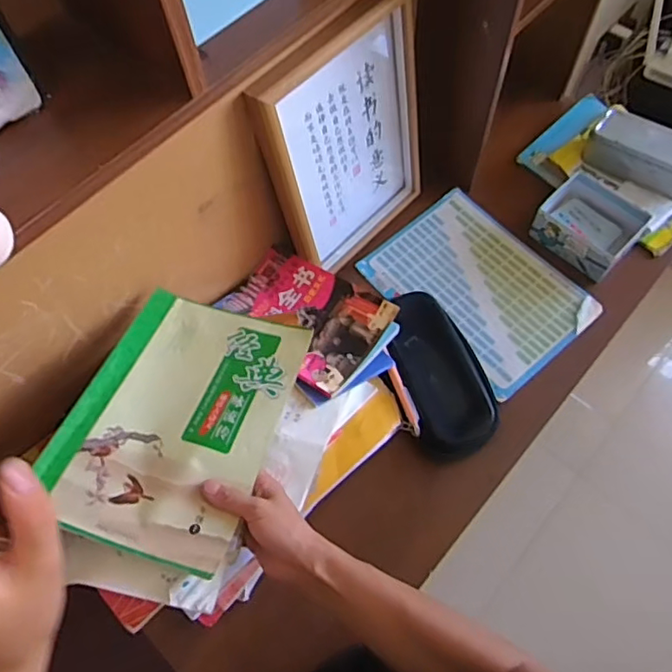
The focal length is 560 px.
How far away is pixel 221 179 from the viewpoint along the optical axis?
0.61 m

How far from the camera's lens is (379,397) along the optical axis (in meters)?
0.70

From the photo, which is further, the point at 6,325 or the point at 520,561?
the point at 520,561

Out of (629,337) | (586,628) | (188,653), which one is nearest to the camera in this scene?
(188,653)

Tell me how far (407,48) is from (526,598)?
1.24 meters

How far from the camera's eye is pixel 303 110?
613mm

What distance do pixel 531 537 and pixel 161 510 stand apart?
112.7cm

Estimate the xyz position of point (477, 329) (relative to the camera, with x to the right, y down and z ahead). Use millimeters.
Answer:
(194, -9, 770)

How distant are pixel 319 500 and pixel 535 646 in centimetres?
98.9

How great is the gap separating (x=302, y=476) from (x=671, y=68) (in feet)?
4.01

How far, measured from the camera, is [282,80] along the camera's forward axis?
1.829 ft

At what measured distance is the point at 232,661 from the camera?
0.63 m

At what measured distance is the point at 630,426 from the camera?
1.71m

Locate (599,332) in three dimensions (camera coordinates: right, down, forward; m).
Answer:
(0.362, -0.004, 0.769)

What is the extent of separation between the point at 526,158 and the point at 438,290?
0.28 m

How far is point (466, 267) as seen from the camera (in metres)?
0.81

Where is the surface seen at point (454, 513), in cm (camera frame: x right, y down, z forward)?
(13.8, 20.7, 65.3)

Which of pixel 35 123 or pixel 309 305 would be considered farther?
pixel 309 305

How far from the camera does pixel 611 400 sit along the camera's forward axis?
1.75 metres

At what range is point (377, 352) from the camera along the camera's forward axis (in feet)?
2.40

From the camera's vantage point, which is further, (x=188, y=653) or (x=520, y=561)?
(x=520, y=561)

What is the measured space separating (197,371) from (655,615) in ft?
4.05

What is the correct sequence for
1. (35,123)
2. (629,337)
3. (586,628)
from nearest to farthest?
(35,123), (586,628), (629,337)
